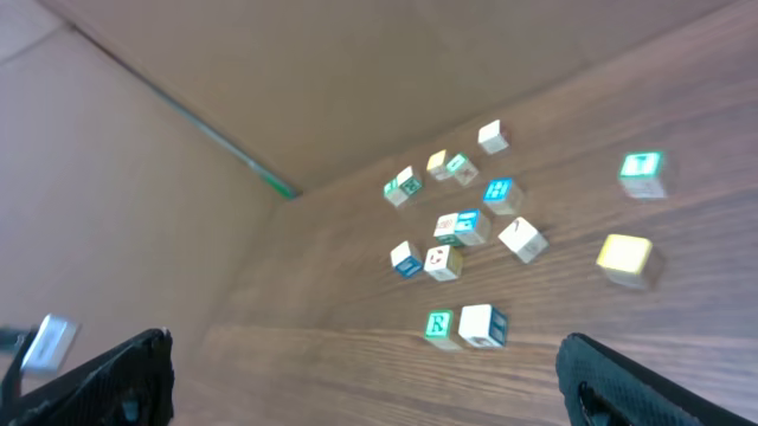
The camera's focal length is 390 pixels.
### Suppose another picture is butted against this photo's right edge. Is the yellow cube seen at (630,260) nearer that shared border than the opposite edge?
yes

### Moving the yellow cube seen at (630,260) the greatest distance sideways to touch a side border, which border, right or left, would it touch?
left

